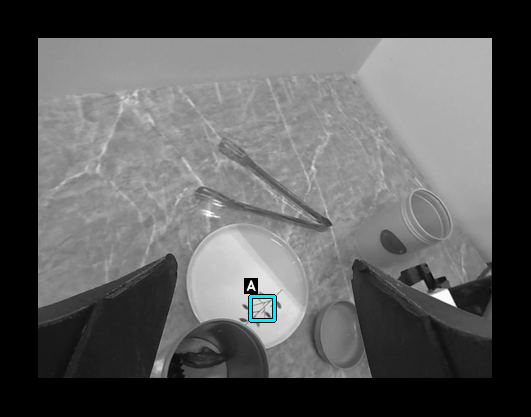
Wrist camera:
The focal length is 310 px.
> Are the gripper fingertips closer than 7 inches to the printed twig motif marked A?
no
